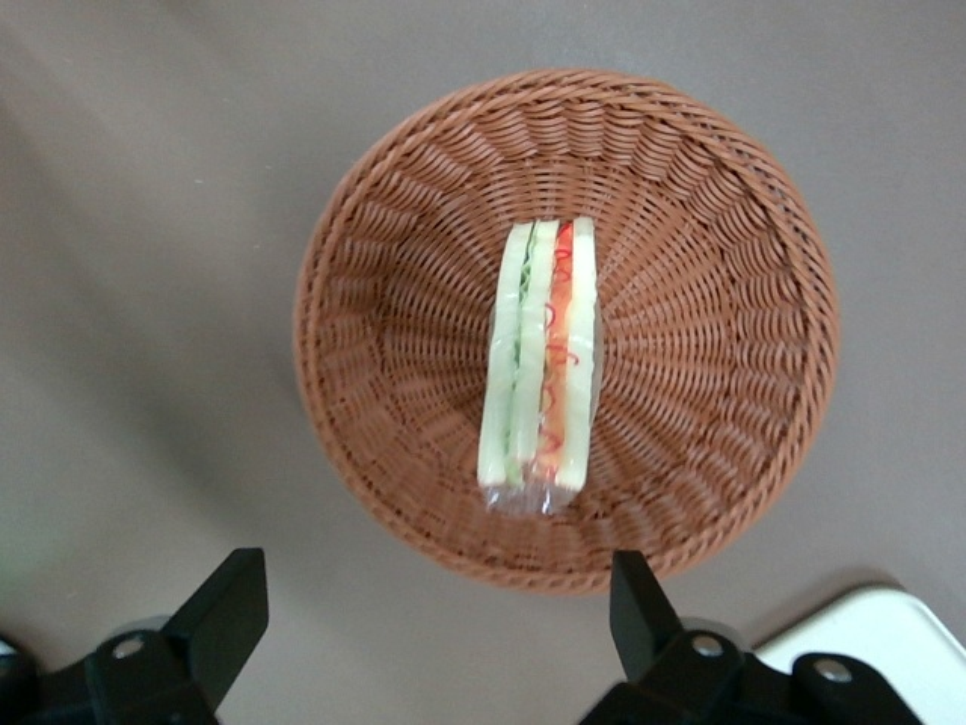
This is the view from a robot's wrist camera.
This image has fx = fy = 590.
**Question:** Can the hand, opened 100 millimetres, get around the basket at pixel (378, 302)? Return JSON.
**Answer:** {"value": false}

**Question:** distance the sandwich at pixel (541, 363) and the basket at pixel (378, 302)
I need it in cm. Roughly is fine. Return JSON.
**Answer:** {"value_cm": 13}

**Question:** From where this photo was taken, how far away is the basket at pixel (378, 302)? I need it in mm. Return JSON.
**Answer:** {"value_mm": 365}

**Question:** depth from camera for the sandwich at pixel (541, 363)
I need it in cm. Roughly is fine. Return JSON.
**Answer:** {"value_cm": 28}

